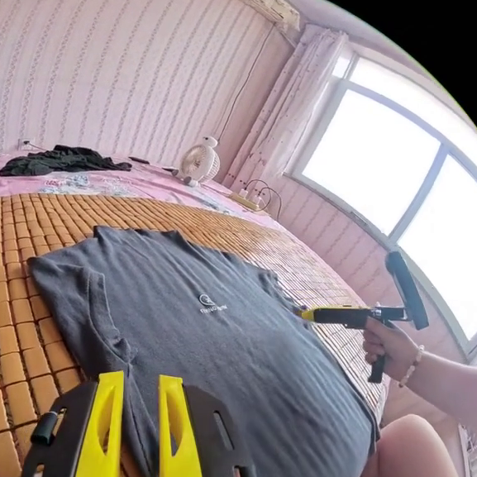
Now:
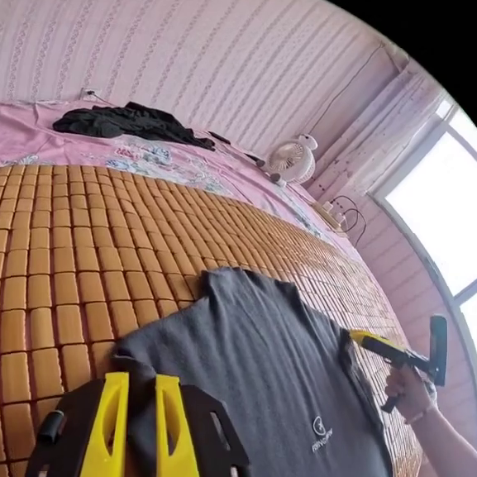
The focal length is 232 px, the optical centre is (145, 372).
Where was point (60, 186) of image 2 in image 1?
[7, 207]
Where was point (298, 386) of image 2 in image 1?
[179, 278]
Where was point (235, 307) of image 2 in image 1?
[120, 243]
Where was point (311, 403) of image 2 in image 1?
[195, 287]
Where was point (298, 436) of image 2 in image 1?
[182, 301]
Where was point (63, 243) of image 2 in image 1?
[9, 230]
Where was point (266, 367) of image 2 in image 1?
[145, 268]
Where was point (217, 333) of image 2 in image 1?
[103, 253]
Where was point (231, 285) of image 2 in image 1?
[118, 235]
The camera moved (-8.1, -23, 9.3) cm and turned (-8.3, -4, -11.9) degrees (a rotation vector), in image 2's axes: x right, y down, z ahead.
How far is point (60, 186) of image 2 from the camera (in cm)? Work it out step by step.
In image 1: (7, 207)
Lens distortion: too large to triangulate
Depth ≈ 29.5 cm
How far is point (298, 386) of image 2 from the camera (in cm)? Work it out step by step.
In image 1: (179, 278)
Lens distortion: too large to triangulate
Depth ≈ 28.2 cm
